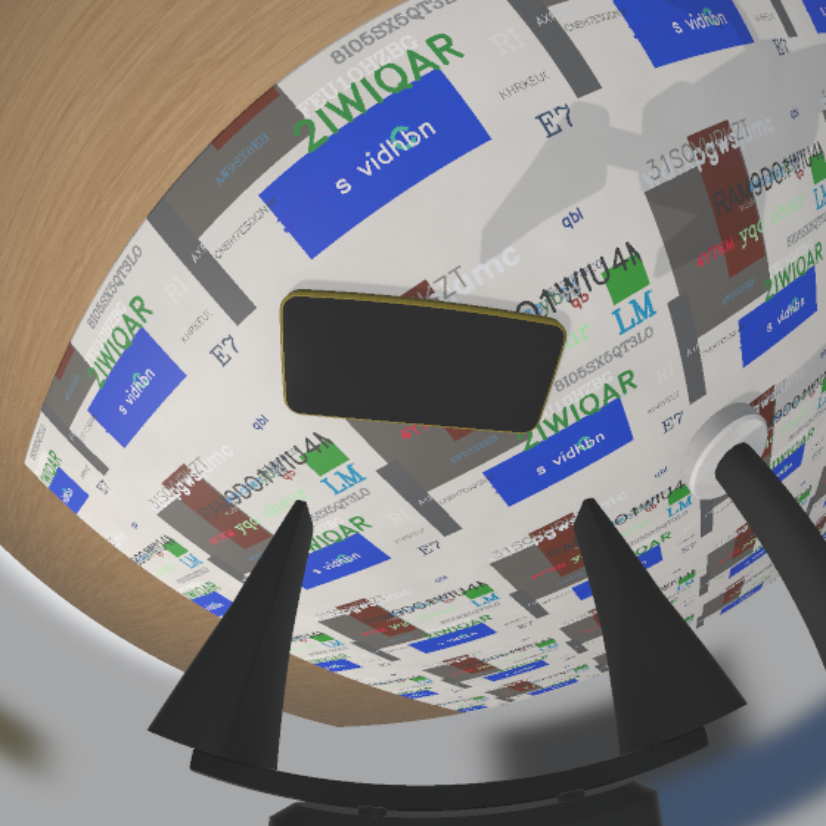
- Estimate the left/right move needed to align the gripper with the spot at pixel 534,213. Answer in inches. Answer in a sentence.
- The lateral shift required before the jaws line up with the spot at pixel 534,213 is 1.8 inches right.
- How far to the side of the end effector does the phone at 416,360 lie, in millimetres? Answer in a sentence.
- The off-center distance of the phone at 416,360 from the gripper centerline is 11 millimetres left.
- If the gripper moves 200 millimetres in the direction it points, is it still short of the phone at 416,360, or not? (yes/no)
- No.
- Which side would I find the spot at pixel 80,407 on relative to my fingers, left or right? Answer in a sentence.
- Horizontally, the spot at pixel 80,407 is offset from the gripper to the left.
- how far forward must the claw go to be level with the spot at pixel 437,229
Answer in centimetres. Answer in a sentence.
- To be level with the spot at pixel 437,229, the gripper must still advance 10.5 centimetres.
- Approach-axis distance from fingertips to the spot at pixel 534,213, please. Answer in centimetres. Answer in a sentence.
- In the pointing direction, the distance still to close between the jaws and the spot at pixel 534,213 is 10.7 centimetres.
